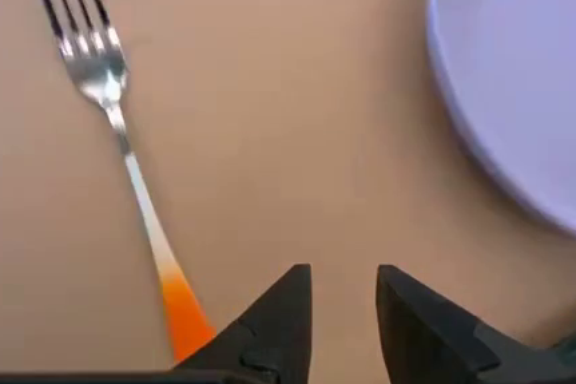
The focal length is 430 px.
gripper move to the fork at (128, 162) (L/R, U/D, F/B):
left by 9.1 centimetres / up by 0.7 centimetres / forward by 9.6 centimetres
